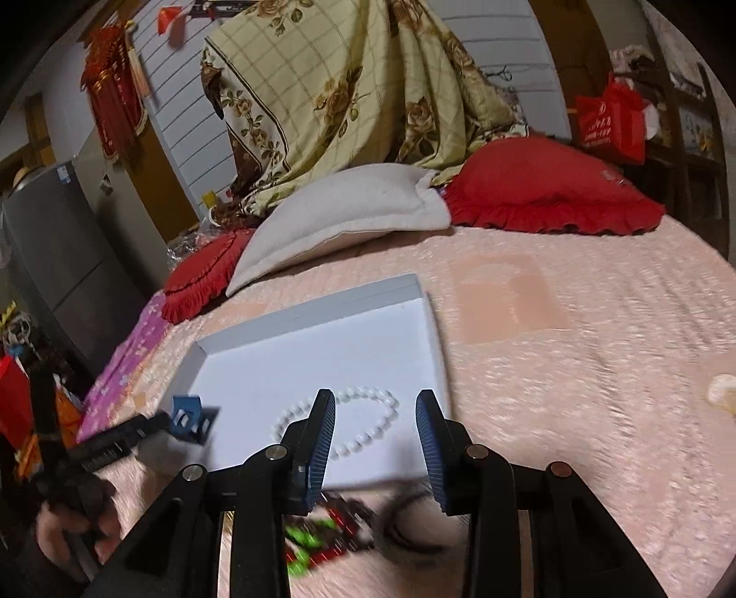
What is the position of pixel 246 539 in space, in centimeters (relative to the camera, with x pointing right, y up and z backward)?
(-2.6, -4.5, -4.4)

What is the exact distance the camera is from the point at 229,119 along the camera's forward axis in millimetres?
744

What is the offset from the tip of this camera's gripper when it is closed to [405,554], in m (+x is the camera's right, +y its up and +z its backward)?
(0.020, -0.100, 0.000)

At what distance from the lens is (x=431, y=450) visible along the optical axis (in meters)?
0.09

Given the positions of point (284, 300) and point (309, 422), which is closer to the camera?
point (309, 422)

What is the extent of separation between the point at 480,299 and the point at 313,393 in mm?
187

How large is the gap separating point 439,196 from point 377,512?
0.40 m

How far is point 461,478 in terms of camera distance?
2.68 inches

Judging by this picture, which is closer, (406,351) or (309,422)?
(309,422)

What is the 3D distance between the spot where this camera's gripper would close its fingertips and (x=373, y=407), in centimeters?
9.9

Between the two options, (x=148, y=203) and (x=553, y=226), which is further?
(x=148, y=203)

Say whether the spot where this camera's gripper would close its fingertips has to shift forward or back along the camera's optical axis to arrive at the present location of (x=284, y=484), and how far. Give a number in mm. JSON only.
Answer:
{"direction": "back", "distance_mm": 64}

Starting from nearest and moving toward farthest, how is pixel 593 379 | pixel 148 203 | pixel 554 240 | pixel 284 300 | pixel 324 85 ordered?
pixel 593 379
pixel 554 240
pixel 284 300
pixel 324 85
pixel 148 203

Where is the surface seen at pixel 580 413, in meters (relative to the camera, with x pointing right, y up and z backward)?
(0.145, -0.060, -0.150)

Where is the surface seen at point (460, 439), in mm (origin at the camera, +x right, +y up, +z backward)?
(29, -37, -84)

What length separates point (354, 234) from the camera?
407 mm

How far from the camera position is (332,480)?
0.18 m

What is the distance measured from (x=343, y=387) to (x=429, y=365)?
79 millimetres

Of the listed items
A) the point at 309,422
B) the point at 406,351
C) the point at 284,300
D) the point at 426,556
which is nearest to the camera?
the point at 309,422

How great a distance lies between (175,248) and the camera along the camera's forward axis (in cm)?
85.5

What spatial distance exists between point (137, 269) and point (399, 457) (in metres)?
2.06

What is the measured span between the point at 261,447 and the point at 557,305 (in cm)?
30.5

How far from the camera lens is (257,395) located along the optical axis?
0.925ft

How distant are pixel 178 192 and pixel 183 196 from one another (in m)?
0.05

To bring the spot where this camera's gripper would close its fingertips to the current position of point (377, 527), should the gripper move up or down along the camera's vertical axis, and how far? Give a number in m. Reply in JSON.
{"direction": "down", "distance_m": 0.090}

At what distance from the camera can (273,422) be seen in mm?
247

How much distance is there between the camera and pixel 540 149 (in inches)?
13.59
